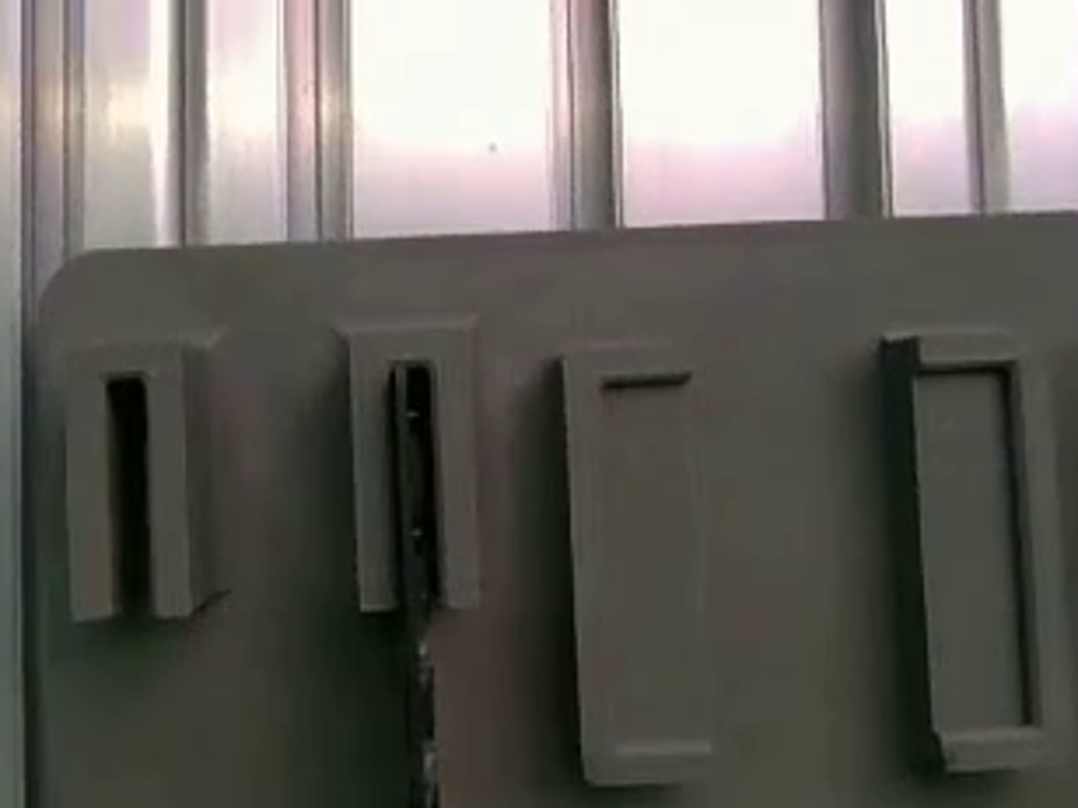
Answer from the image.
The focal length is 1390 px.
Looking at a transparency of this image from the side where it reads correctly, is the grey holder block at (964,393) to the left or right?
right
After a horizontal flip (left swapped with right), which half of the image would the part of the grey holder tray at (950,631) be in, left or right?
left
